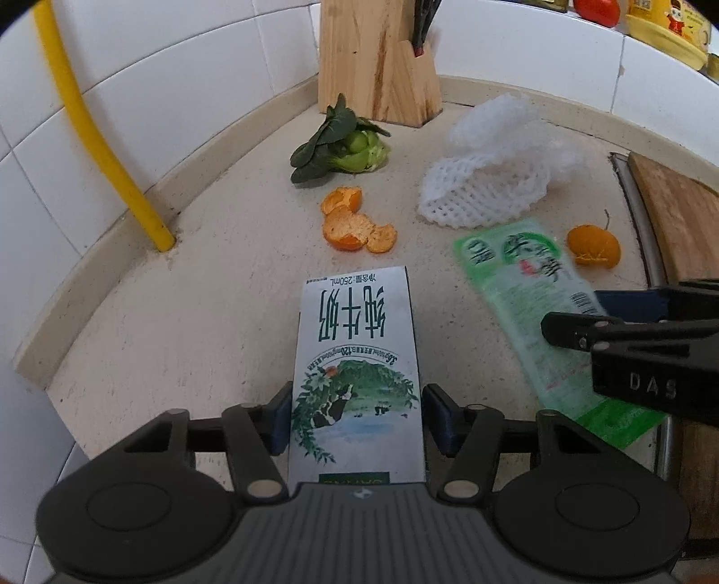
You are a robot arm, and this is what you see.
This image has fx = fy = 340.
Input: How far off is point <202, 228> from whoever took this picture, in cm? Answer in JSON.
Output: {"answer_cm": 27.8}
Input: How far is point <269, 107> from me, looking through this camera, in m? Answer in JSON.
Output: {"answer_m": 0.367}
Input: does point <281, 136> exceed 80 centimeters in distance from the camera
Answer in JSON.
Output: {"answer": false}
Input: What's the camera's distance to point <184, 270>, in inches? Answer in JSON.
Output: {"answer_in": 9.7}
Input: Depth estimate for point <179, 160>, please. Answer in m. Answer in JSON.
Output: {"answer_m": 0.291}
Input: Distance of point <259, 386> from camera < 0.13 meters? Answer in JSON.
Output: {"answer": false}
